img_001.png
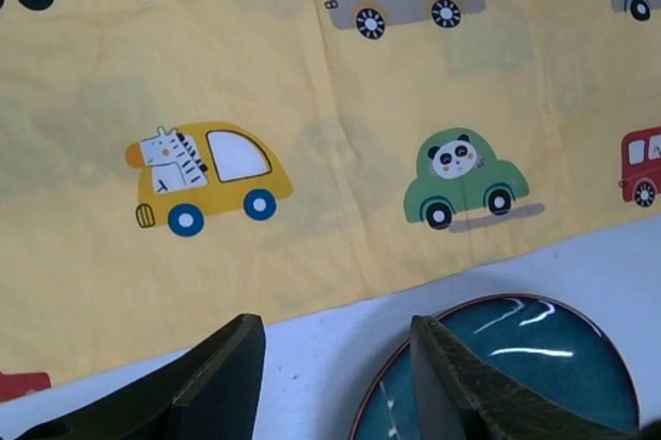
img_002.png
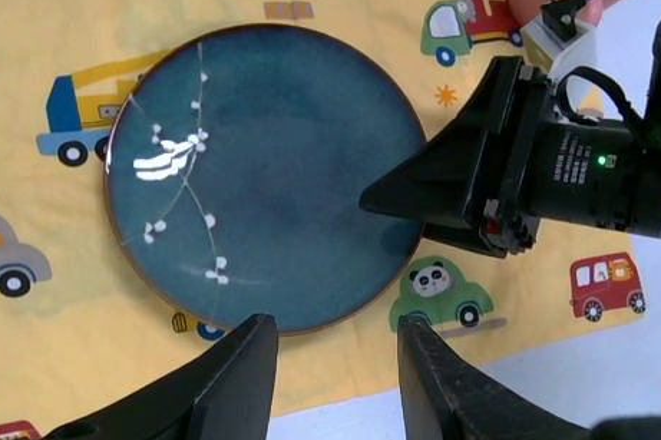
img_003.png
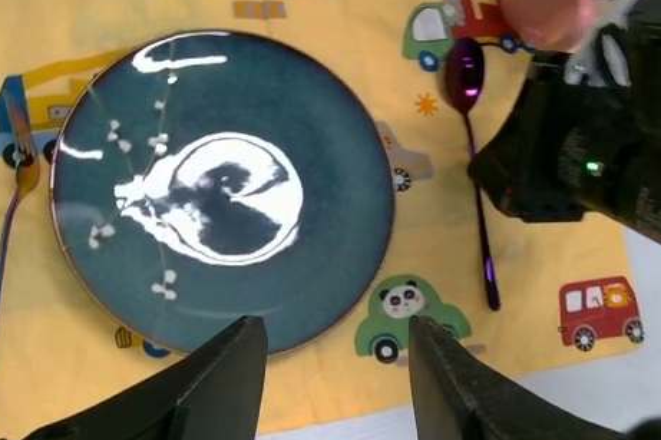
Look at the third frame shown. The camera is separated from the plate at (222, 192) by thirty-seven centimetres.
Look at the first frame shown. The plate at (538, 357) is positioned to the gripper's right.
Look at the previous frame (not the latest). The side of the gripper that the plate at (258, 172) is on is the left.
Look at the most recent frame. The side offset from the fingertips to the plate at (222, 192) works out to eight centimetres to the left.
